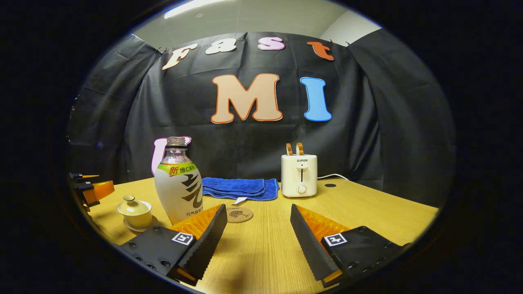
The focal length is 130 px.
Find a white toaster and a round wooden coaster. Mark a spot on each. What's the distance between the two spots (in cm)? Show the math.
White toaster: at (300, 174), depth: about 46.1 cm
Round wooden coaster: at (239, 214), depth: about 33.1 cm
Gap across the image: about 23.6 cm
Depth gap = 46.1 - 33.1 = 13.0 cm
Distance = sqrt(gap across the image^2 + depth gap^2) = sqrt(23.6^2 + 13.0^2) = 26.9 cm
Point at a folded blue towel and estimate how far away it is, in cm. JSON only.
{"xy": [239, 187], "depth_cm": 52.3}
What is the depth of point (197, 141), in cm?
72.0
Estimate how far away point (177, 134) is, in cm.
72.9
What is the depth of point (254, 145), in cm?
72.3
